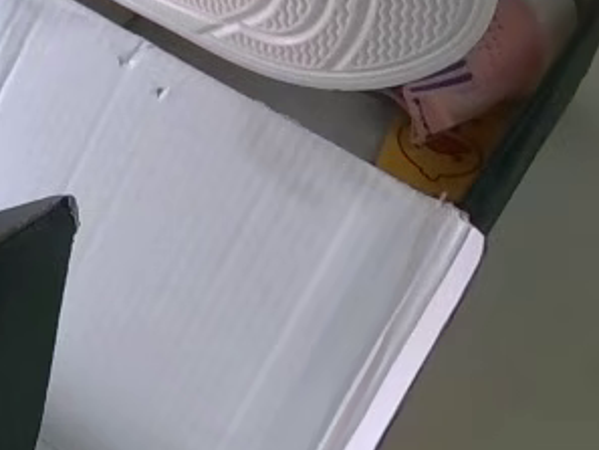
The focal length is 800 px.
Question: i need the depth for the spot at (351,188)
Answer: The image puts the spot at (351,188) at a depth of 21 centimetres.

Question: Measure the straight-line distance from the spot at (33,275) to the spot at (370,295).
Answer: distance from the spot at (33,275) to the spot at (370,295) is roughly 14 centimetres

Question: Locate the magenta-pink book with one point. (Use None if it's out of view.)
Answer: None

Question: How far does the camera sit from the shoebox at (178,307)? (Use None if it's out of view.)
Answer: Measured from the camera, the shoebox at (178,307) is 22 centimetres away.

